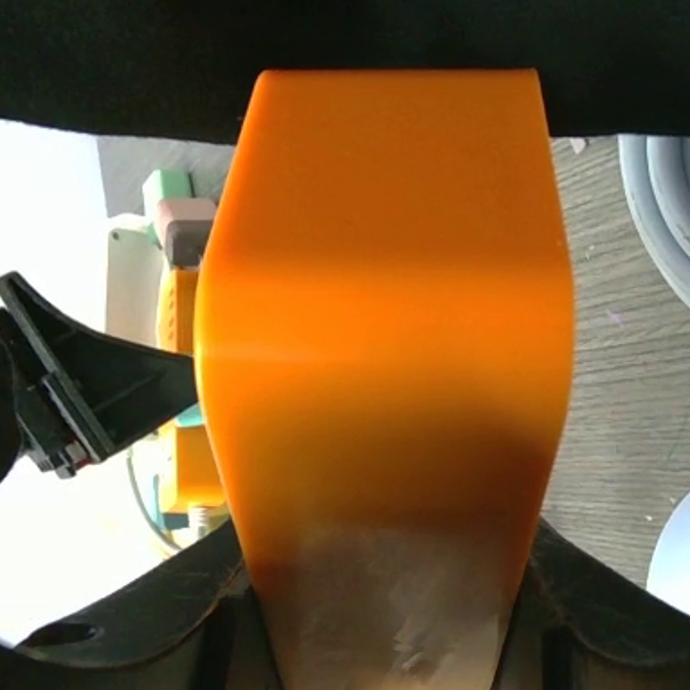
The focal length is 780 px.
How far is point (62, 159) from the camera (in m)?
0.856
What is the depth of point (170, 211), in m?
0.490
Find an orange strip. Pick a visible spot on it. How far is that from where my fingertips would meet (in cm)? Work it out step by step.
Where the fingertips would meet: pixel (387, 491), depth ~ 14.9 cm
Orange strip: pixel (382, 319), depth ~ 6.4 cm
Forward = object depth - fingertip depth = 6.4 - 14.9 = -8.5 cm
Right of the fingertips ~ 0.1 cm
Down from the fingertips ~ -2.4 cm
Straight-line distance = sqrt(forward**2 + right**2 + down**2) = sqrt((-8.5)**2 + 0.1**2 + (-2.4)**2) = 8.8 cm
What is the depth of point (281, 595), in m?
0.094
